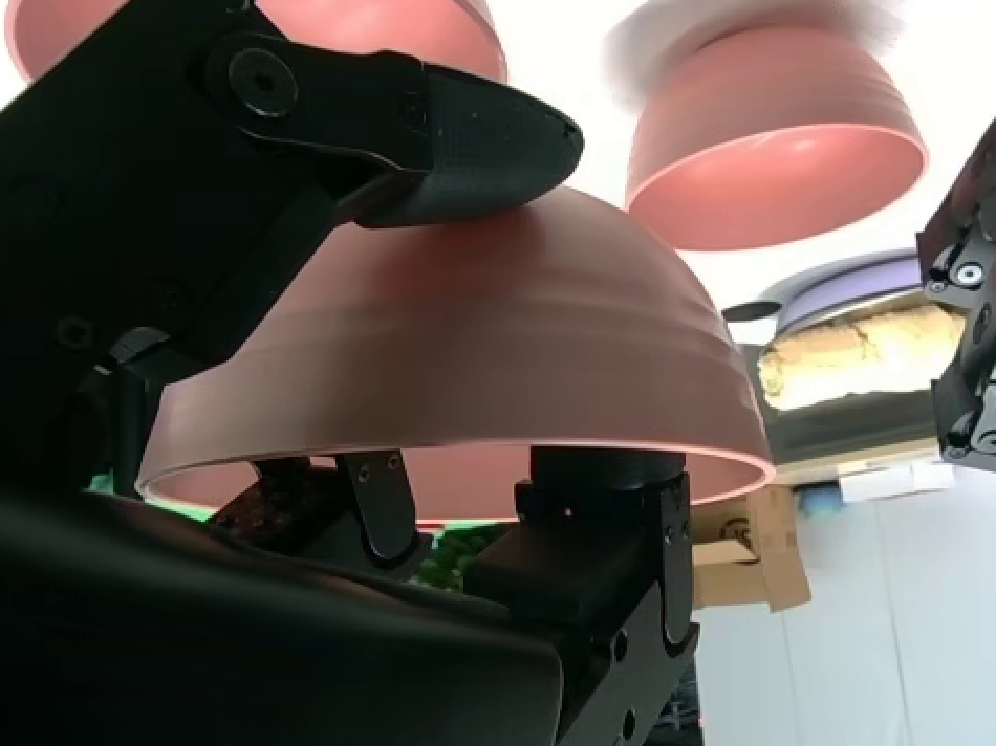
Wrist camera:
(1) Grasp planning: width of the top bowl at pixel (726, 133), in cm? Format: JSON
Solution: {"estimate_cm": 10.0}
(2) How far away does the top bowl at pixel (726, 133) sit from the point where this was shot, in cm? Format: JSON
Solution: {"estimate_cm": 28.5}
(3) Range to the cardboard box at pixel (749, 562), in cm? Format: JSON
Solution: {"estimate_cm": 204.2}
